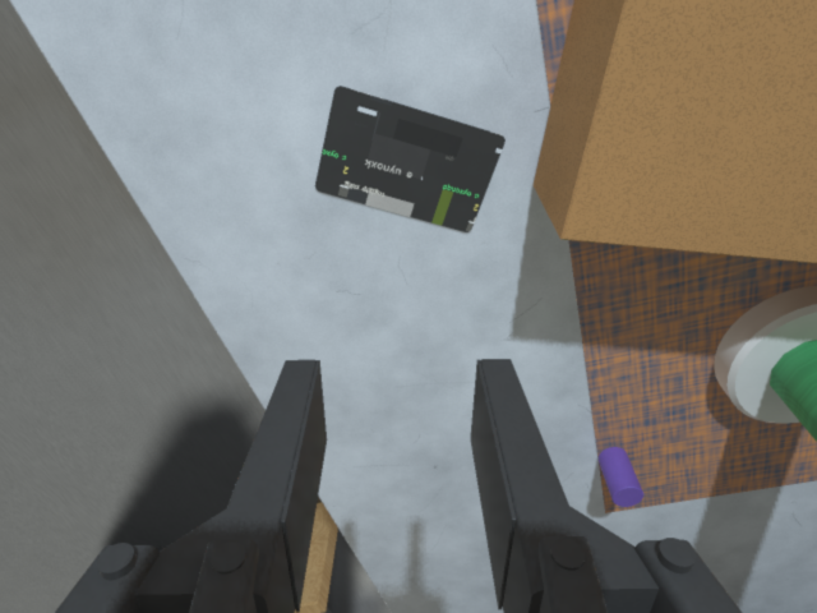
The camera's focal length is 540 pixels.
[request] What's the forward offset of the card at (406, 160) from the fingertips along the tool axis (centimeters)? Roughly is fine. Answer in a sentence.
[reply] The approach-axis offset between the TCP and the card at (406, 160) is 17cm.
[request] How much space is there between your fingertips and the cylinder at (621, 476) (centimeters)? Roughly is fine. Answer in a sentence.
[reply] The cylinder at (621, 476) sits 29cm from the gripper's fingertips.
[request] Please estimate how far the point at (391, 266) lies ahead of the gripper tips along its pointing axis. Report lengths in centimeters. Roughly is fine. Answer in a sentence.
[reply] Measured along the approach axis, the fingertips are short of the point at (391, 266) by 18cm.
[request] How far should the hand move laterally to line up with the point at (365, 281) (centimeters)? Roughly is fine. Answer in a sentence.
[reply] The arm's lateral step to align the jaws with the point at (365, 281) is 2cm to the left.
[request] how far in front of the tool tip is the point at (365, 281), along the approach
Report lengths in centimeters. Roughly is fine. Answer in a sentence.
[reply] The gripper's remaining advance to be level with the point at (365, 281) is 18cm.
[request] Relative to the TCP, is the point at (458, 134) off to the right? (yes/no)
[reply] yes
